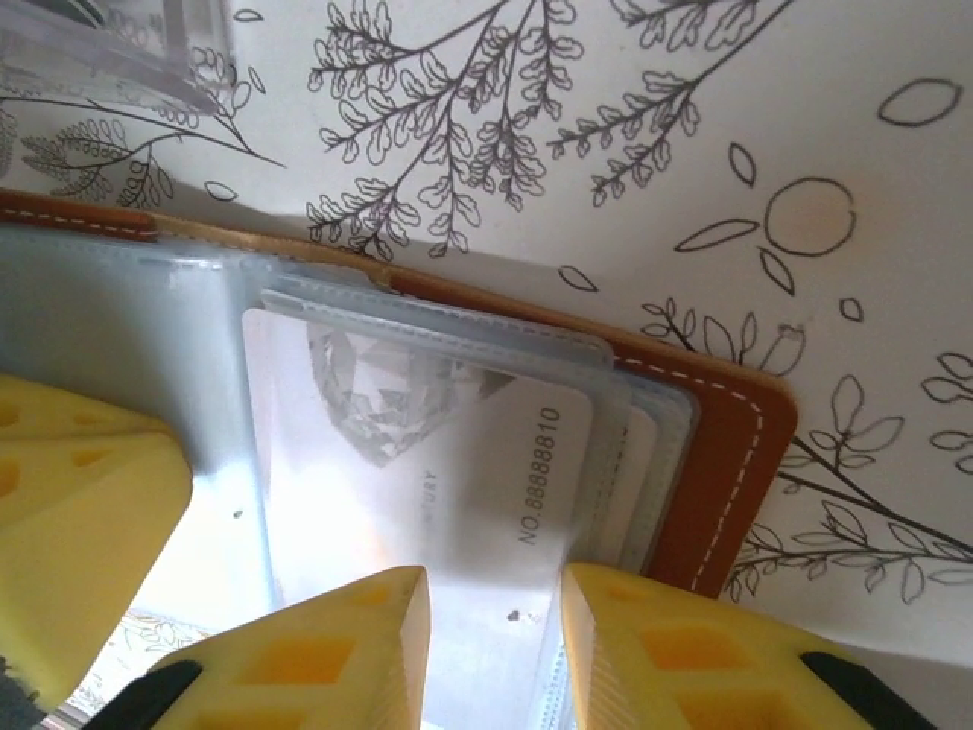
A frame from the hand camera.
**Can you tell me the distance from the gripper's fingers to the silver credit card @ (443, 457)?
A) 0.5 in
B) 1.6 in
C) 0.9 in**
C)

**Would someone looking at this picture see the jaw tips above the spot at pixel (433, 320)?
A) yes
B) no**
B)

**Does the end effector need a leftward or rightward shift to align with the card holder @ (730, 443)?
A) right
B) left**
A)

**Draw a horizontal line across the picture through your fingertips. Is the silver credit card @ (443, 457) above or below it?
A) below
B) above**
B)

